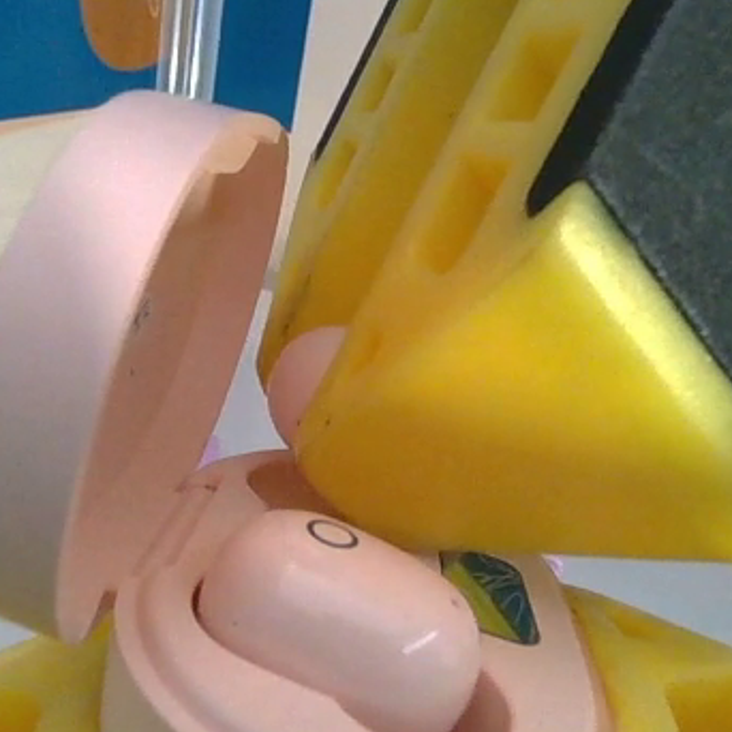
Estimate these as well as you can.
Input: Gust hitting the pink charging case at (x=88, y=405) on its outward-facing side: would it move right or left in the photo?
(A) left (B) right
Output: (B) right
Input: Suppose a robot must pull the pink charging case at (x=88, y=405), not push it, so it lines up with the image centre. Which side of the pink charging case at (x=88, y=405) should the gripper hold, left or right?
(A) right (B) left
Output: (A) right
